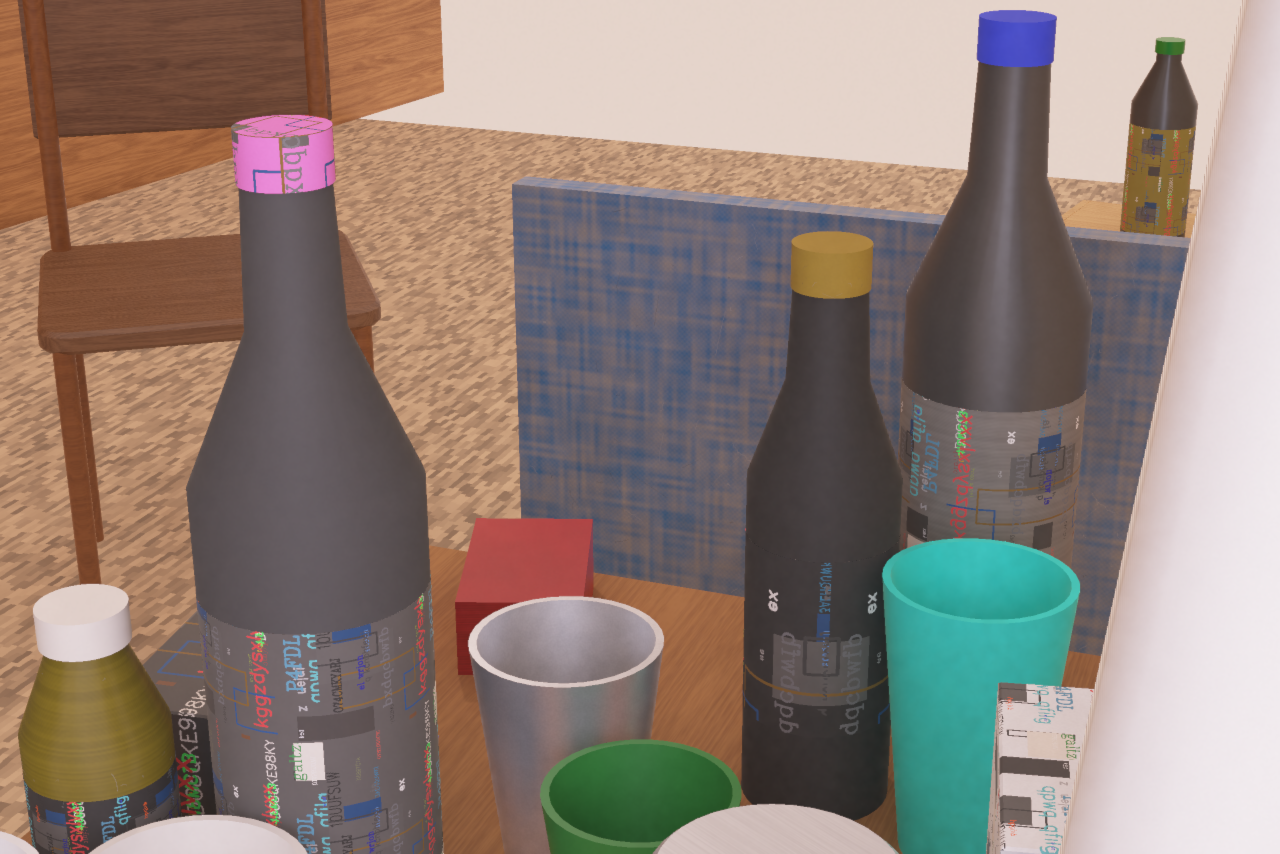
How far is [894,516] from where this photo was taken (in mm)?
742

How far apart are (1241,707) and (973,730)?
0.36 m

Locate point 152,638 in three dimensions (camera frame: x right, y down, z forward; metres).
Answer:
(-0.670, 0.291, 2.687)

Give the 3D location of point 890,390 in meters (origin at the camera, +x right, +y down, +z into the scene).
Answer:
(0.143, -0.021, 1.114)

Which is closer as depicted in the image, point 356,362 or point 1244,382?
point 1244,382

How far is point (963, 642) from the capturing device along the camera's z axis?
69.3 cm

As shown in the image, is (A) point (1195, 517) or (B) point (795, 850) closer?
(A) point (1195, 517)

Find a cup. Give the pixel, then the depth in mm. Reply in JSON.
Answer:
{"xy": [964, 673], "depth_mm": 699}

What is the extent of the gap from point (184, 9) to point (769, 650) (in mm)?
2216

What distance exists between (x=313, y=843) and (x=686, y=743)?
0.24m

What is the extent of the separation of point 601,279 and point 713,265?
2.82 inches

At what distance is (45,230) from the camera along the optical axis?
15.183ft

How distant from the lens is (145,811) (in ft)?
2.11

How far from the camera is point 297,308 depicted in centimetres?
59.0

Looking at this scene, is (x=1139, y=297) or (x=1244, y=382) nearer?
(x=1244, y=382)

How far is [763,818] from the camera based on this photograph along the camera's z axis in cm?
50.2

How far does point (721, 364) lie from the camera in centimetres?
114.7

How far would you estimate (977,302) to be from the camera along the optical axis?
0.77 meters
